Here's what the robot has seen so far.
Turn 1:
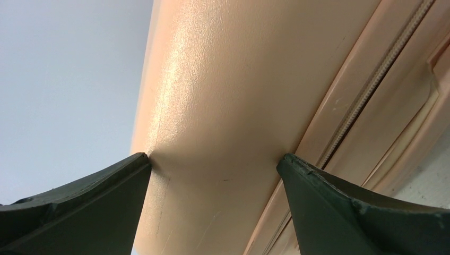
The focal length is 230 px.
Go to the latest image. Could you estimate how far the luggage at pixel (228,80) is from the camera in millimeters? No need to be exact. About 128 mm.
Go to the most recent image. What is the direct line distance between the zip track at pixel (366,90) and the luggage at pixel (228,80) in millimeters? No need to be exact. About 89 mm.
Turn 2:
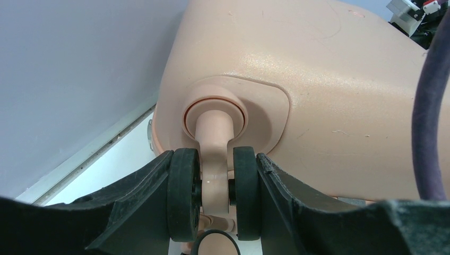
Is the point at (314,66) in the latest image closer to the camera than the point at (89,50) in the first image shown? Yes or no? Yes.
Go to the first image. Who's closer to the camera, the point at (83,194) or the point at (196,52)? The point at (83,194).
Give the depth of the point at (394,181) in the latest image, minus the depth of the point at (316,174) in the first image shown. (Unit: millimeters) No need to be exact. 81 mm.
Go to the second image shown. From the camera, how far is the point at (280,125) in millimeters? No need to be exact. About 160 mm.
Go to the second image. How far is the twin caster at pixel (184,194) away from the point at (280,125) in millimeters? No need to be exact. About 85 mm.
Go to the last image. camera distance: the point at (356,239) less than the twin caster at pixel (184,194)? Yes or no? Yes.
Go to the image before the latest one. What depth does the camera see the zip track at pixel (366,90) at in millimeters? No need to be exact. About 144 mm.
